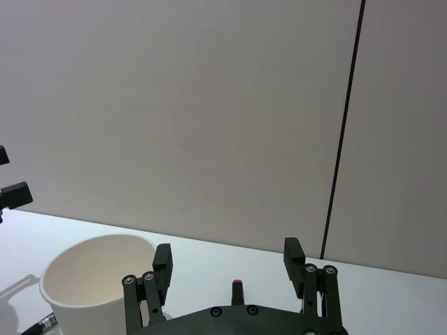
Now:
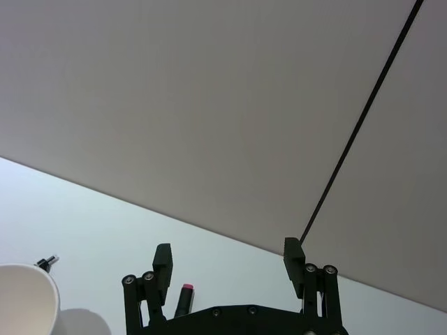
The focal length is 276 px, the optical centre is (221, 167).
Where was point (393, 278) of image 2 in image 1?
[410, 254]
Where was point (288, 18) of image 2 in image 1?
[283, 58]
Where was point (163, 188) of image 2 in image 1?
[199, 211]
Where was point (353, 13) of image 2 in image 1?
[320, 49]
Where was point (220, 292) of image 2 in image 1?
[264, 289]
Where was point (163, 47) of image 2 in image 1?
[203, 91]
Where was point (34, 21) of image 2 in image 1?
[110, 91]
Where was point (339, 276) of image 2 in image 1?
[365, 265]
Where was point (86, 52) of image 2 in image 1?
[145, 106]
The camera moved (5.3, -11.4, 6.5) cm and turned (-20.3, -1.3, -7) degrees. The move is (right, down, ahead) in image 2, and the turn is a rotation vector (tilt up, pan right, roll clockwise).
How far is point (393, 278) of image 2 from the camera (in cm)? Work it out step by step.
Same point in image 1: (410, 254)
Lens distortion: small
Corrected for the turn = (410, 254) rotated by (20.3, 1.3, 7) degrees = (402, 176)
Parallax in y = 176 - 278 = -102 px
Pixels from centre = 176 - 167 = 9 px
Depth = (focal length * move down - pixels from centre * move ahead) / parallax = (276 * (-11.4) - 9 * 6.5) / (-102) = (-3146.4 - 58.5) / (-102) = -3204.9 / (-102) = 31.4 cm
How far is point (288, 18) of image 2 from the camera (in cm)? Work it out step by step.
Same point in image 1: (283, 58)
Lens distortion: small
Corrected for the turn = (283, 58) rotated by (20.3, 1.3, 7) degrees = (329, -69)
Parallax in y = -69 - 18 = -87 px
Pixels from centre = -69 - 167 = -236 px
Depth = (focal length * move down - pixels from centre * move ahead) / parallax = (276 * (-11.4) - (-236) * 6.5) / (-87) = (-3146.4 - (-1534)) / (-87) = -1612.4 / (-87) = 18.5 cm
